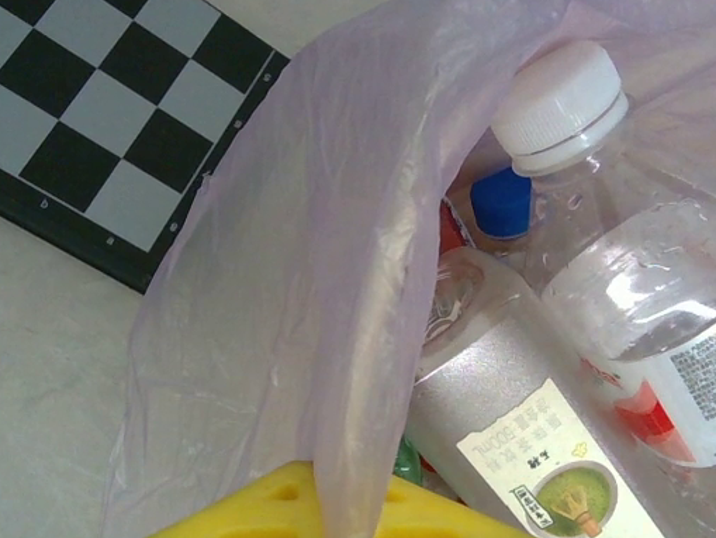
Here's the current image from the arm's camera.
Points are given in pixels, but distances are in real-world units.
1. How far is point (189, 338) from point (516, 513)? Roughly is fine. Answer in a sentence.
The distance from point (189, 338) to point (516, 513) is 229 mm.
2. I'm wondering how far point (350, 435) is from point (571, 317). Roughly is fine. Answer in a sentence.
The direct distance between point (571, 317) and point (350, 435) works out to 112 mm.
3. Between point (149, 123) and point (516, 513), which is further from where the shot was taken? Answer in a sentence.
Of point (516, 513) and point (149, 123), the more remote from the camera is point (149, 123).
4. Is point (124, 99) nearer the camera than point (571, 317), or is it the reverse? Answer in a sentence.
Measured from the camera, the closer of point (124, 99) and point (571, 317) is point (571, 317).
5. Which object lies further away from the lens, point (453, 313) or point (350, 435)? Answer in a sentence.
Of point (453, 313) and point (350, 435), the one with the larger depth is point (453, 313).
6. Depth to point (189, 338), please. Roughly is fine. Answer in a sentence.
The camera's distance to point (189, 338) comes out to 331 mm.
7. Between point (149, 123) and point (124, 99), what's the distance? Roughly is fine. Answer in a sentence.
The 3D distance between point (149, 123) and point (124, 99) comes to 20 mm.
